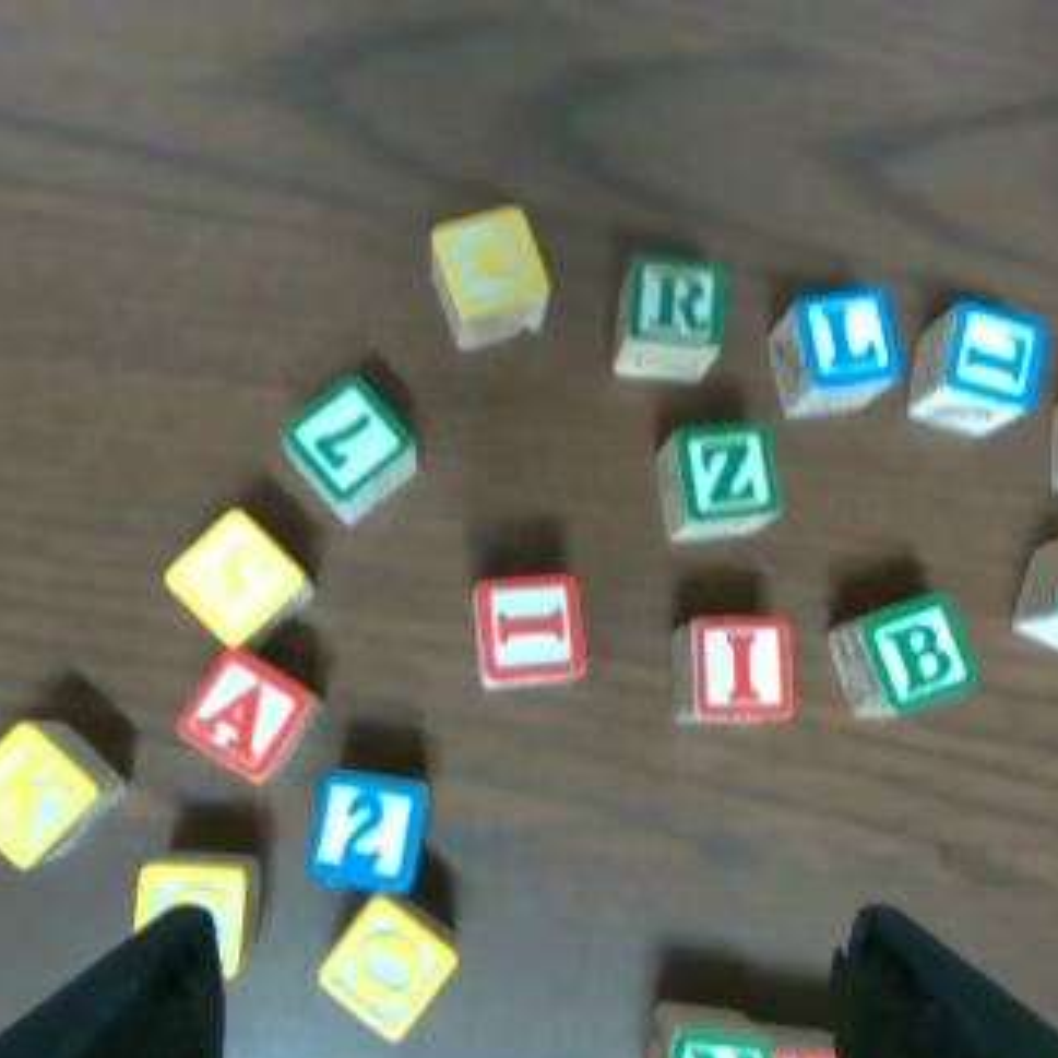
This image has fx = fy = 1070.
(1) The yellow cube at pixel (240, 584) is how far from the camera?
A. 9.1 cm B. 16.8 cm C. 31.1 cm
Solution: C. 31.1 cm
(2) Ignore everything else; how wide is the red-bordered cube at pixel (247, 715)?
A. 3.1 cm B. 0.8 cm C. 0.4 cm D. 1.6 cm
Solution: A. 3.1 cm
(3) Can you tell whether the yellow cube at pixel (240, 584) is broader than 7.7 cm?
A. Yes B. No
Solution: B. No
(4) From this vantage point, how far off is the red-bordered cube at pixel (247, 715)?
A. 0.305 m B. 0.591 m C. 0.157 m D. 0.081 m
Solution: A. 0.305 m
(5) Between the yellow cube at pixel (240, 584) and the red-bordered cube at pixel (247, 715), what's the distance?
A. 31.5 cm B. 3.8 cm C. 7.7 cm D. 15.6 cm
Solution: B. 3.8 cm
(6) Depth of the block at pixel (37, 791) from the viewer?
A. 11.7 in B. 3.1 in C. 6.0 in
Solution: A. 11.7 in
